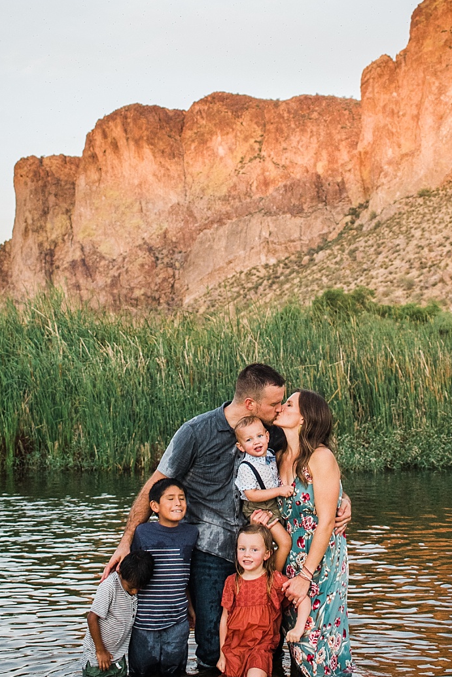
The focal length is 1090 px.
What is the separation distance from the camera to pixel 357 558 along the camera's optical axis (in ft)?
28.1

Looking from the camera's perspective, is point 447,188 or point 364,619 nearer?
point 364,619

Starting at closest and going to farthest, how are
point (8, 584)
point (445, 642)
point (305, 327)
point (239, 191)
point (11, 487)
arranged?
point (445, 642) → point (8, 584) → point (11, 487) → point (305, 327) → point (239, 191)

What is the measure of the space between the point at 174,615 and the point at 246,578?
0.45 m

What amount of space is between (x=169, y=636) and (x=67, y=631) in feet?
4.01

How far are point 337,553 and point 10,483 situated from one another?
837 centimetres

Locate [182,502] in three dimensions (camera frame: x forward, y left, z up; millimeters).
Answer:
(5134, 203, -761)

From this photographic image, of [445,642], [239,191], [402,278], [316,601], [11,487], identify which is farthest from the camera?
[239,191]

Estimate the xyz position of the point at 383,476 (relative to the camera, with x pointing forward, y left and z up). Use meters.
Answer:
(13.76, -1.97, -1.72)

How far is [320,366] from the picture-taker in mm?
14822

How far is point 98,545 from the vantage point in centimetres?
903

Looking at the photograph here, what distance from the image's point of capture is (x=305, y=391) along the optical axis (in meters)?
4.97

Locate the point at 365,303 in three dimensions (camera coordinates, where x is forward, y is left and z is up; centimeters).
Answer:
(4127, -531, 133)

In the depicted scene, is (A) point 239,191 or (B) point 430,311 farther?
(A) point 239,191

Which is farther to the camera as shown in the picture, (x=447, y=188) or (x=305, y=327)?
(x=447, y=188)

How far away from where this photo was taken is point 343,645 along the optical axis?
5.11 metres

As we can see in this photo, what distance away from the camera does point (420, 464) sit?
1433cm

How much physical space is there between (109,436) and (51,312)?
2.82 metres

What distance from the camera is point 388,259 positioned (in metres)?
57.2

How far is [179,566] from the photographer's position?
5189 millimetres

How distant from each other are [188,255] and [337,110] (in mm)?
15158

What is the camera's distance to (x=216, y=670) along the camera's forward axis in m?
5.47

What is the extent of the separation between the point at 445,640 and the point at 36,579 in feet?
9.91
